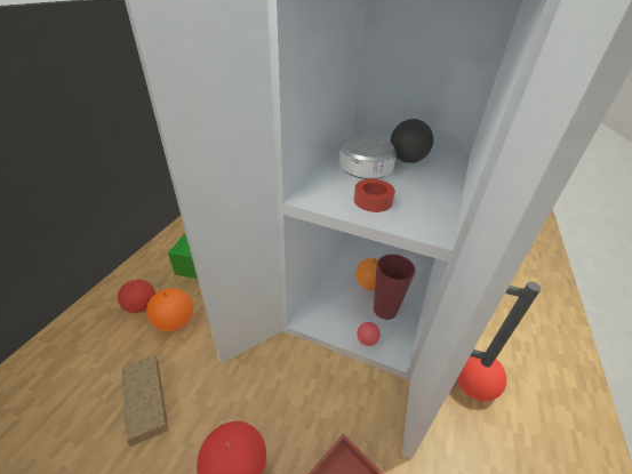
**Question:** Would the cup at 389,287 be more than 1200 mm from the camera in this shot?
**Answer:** no

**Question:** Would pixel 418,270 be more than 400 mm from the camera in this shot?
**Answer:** yes

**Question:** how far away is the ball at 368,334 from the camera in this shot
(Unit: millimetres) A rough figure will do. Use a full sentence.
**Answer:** Looking through the camera, the ball at 368,334 is about 561 mm away.

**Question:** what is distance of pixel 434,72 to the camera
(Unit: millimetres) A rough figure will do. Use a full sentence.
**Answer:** Relative to the camera, pixel 434,72 sits at a depth of 543 mm.

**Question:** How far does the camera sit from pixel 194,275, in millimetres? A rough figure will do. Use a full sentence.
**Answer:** The z-distance from the camera to pixel 194,275 is 713 mm.

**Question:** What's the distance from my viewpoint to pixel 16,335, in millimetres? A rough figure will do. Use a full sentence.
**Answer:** Pixel 16,335 appears at a camera distance of 697 mm.

